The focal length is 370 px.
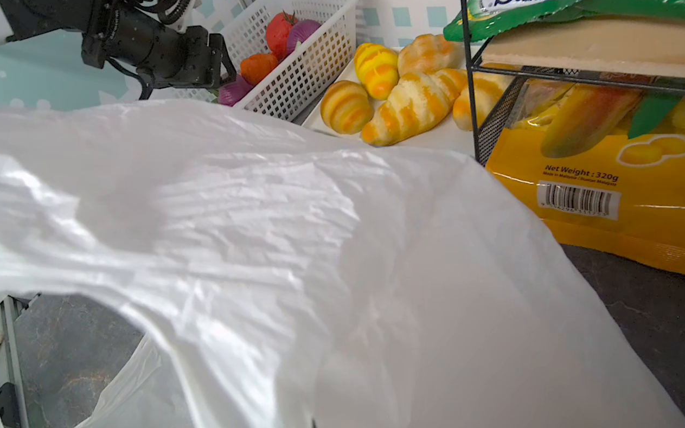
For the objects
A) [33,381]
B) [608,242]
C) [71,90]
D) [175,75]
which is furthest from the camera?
[71,90]

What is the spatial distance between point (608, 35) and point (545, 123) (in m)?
0.101

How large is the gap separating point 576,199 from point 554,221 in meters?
0.026

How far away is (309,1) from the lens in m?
0.638

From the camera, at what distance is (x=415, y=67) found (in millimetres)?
491

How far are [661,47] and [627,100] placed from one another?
0.315 feet

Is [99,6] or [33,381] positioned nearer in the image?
[99,6]

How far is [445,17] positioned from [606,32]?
0.346m

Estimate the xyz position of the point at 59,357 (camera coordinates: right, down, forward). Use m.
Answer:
(-0.400, 0.191, 0.463)

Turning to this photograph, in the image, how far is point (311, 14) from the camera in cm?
64.7

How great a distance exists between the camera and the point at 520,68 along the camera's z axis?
26.6 cm

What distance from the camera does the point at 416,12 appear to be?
56.1 centimetres

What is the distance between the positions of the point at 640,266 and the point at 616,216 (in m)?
0.071

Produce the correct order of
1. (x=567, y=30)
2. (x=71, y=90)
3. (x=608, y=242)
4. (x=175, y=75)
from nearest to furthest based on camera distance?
(x=567, y=30) → (x=608, y=242) → (x=175, y=75) → (x=71, y=90)

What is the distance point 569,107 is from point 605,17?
95 millimetres

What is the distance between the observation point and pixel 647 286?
0.317 m

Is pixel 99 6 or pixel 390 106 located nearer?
pixel 99 6

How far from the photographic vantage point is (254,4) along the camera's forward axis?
66.9 cm

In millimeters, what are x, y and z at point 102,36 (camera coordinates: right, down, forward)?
(-241, -168, 322)

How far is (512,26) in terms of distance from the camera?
23.9 cm

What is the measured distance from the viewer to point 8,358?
492 mm

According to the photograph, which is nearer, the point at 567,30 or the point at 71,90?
the point at 567,30

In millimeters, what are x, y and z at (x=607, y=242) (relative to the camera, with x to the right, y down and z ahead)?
(186, 18, 301)
